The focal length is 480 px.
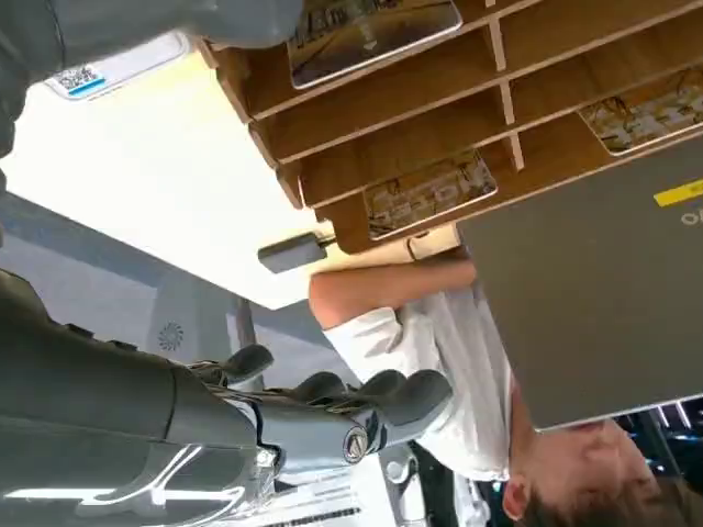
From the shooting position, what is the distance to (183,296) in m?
1.47

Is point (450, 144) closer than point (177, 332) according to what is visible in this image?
Yes

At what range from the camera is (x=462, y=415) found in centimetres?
64.3

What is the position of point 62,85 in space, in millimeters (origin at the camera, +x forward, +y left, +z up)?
(240, 152, 94)

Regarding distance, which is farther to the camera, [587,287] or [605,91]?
[587,287]

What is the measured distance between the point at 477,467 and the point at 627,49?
0.57m

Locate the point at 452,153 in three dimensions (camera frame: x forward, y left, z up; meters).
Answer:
(0.213, -0.044, 0.049)

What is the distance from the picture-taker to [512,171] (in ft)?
0.75

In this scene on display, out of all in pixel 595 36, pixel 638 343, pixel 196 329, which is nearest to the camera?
pixel 595 36

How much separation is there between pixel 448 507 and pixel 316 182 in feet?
6.08

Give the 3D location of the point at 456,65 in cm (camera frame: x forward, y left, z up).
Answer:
(19.7, -4.3, 8.1)

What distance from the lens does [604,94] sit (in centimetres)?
19.9

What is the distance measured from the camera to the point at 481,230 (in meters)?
0.41

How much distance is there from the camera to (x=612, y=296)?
0.35 m

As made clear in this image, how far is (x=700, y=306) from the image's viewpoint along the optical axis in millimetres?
326

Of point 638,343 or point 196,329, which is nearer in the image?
point 638,343

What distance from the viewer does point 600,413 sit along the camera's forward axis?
312 mm

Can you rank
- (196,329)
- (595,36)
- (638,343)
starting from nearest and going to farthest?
(595,36)
(638,343)
(196,329)

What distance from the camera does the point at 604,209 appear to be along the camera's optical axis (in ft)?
1.25

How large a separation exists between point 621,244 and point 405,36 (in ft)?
0.95

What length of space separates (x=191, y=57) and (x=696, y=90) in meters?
0.24

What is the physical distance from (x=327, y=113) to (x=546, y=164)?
4.11 inches

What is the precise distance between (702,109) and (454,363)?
1.745 ft
